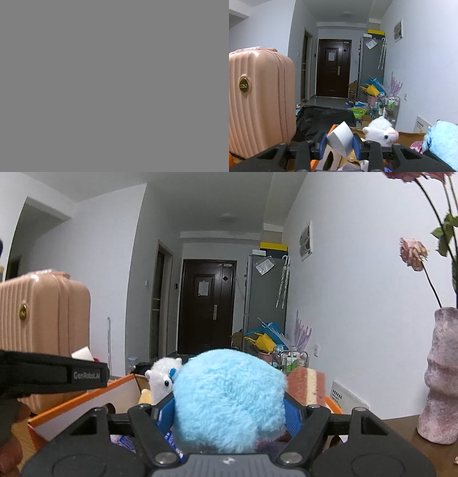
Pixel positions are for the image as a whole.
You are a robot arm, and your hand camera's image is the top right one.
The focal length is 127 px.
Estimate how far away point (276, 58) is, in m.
0.20
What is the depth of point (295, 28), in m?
2.24
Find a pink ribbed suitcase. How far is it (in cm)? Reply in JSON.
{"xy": [247, 102], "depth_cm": 17.0}
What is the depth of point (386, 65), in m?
2.41
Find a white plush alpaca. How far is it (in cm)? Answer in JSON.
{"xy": [383, 132], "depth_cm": 20.8}
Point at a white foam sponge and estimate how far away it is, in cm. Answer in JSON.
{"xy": [340, 139], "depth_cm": 13.1}
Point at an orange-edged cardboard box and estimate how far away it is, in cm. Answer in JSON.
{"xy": [408, 135], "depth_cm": 28.5}
